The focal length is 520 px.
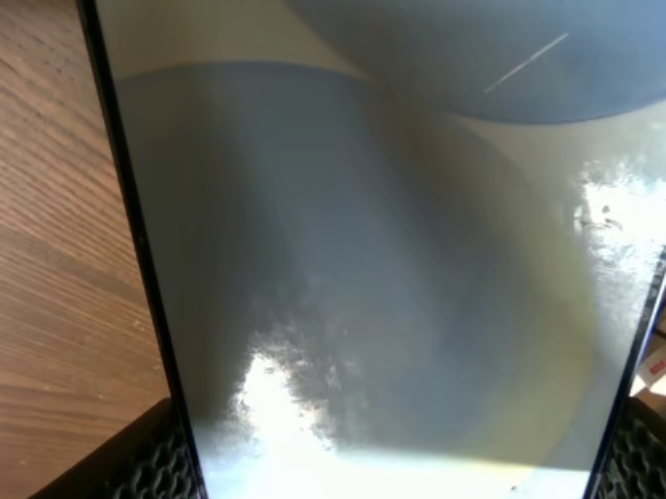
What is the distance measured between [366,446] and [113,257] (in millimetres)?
231

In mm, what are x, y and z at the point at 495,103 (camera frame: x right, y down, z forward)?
(19, -17, 61)

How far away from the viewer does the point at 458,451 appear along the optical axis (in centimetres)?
8.6

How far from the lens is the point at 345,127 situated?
64 millimetres

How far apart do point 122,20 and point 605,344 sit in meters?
0.077

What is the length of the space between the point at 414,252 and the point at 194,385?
41 mm

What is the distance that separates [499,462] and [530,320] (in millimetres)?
29

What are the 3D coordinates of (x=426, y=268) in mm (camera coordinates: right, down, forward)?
(13, 3, 71)

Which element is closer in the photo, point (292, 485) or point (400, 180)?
point (400, 180)

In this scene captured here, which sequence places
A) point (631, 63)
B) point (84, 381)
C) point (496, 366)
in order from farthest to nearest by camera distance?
point (84, 381) → point (496, 366) → point (631, 63)

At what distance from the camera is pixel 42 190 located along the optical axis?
0.248m

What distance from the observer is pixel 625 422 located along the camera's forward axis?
0.268 feet

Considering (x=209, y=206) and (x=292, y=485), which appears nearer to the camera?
(x=209, y=206)

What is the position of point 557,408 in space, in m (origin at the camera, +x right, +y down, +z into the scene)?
(0.036, 0.026, 0.081)

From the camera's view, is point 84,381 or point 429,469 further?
point 84,381

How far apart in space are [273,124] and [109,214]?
22.5cm

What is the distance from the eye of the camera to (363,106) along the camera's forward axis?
2.45 inches

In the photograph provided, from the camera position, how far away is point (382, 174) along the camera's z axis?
6.6 centimetres

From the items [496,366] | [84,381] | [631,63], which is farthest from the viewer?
[84,381]

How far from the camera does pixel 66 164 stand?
9.55 inches

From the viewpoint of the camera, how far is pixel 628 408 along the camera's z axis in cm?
8.2

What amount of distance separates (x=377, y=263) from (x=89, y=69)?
0.637 feet

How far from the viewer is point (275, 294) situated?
75 mm
